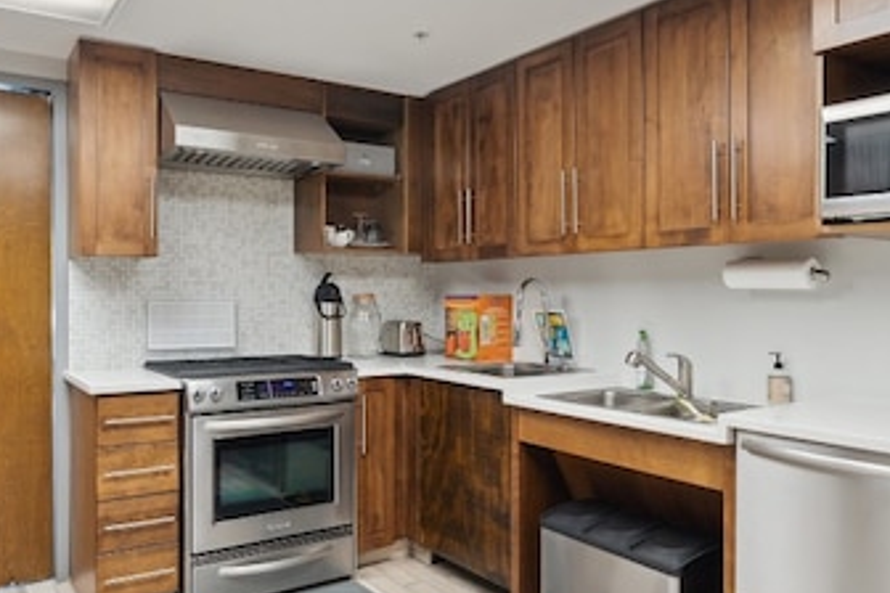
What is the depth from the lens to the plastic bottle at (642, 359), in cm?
313.3
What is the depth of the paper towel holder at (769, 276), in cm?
253.7
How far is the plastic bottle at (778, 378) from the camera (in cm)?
262.7
